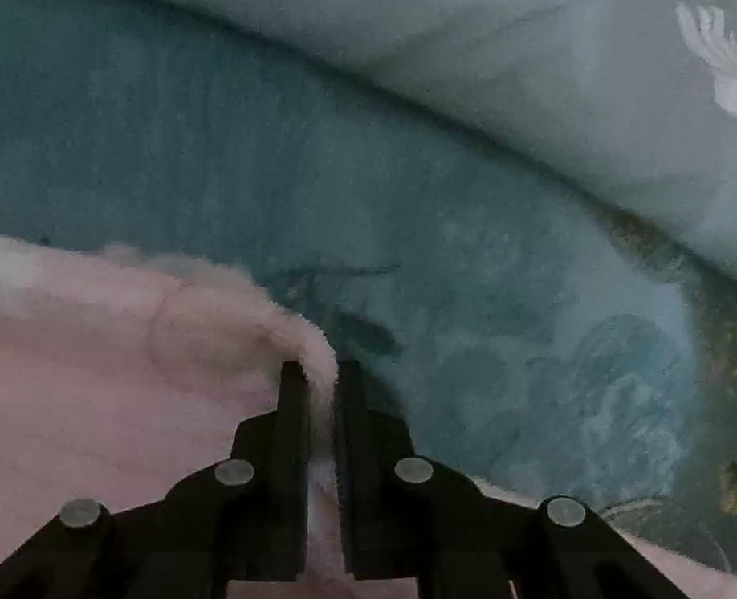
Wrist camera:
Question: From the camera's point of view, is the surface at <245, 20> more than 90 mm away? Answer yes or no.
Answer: yes

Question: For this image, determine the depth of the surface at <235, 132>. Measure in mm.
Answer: Depth: 169 mm.

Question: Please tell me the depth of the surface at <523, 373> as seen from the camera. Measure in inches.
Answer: Approximately 6.3 in.

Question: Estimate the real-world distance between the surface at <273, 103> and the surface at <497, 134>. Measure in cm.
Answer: They're about 9.3 cm apart.

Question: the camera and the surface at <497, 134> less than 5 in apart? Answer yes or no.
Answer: no

